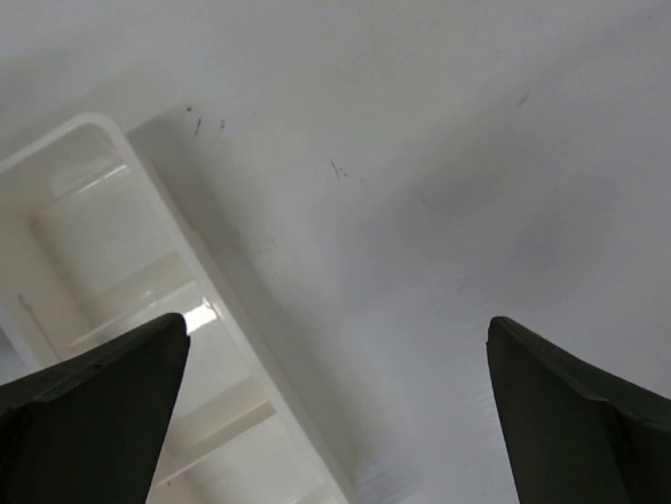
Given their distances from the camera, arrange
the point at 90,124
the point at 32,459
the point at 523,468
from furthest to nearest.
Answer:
the point at 90,124 > the point at 523,468 > the point at 32,459

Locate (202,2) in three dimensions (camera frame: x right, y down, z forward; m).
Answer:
(-0.079, -0.148, 0.315)

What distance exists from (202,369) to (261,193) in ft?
0.36

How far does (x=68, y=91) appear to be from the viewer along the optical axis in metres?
0.32

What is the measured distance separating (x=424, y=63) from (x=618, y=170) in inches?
5.37

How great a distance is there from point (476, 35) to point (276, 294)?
0.20 meters

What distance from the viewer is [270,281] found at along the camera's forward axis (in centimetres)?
31.7

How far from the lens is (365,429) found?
31.8 centimetres

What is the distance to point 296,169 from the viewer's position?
31.6 centimetres

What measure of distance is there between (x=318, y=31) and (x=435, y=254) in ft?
0.49

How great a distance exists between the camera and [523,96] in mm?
316

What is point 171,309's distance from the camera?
1.028ft

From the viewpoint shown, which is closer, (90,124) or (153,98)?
(90,124)

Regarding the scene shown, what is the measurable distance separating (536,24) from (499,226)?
0.12 meters

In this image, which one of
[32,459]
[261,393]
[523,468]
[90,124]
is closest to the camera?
[32,459]

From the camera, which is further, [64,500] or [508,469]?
[508,469]

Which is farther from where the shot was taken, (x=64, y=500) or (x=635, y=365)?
(x=635, y=365)

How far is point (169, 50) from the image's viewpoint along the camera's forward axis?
1.033 ft

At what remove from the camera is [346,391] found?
1.043 ft

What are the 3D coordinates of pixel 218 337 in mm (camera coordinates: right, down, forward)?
(-69, 51, 313)

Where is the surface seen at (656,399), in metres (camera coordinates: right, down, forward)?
(0.055, 0.025, 0.087)

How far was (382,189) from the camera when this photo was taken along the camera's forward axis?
31.6cm

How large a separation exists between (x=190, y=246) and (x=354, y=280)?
4.06 inches
